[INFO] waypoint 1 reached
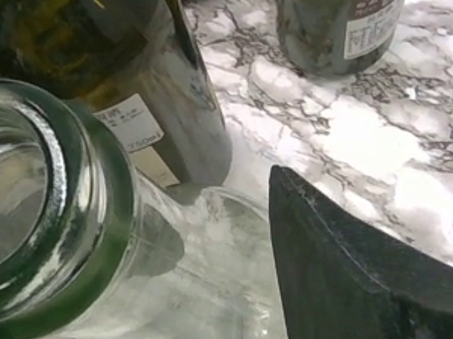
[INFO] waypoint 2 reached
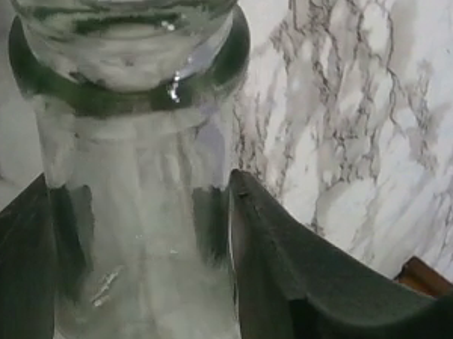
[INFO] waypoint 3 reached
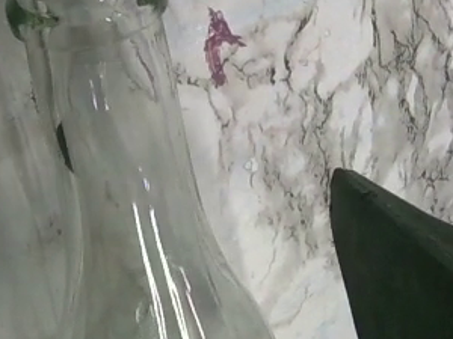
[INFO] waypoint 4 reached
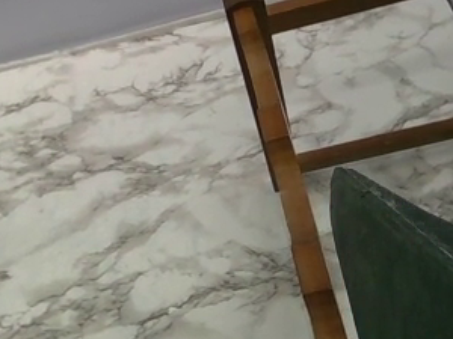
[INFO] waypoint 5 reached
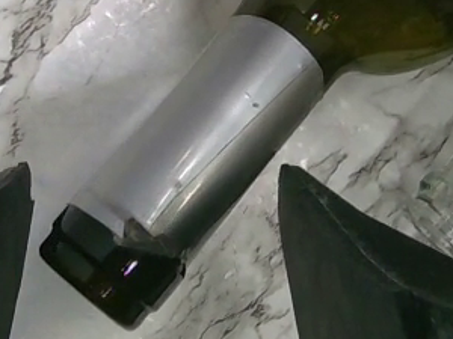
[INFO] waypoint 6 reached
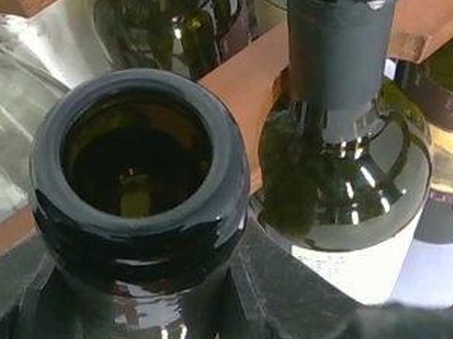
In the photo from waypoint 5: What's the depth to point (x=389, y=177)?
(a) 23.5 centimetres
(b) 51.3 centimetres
a
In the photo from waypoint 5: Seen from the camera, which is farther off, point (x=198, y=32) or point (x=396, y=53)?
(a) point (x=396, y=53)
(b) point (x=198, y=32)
b
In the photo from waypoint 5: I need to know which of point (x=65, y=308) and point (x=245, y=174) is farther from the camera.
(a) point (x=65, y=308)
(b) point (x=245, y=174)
a
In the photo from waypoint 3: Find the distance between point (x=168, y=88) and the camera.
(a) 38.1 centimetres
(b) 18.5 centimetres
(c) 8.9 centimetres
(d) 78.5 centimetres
b
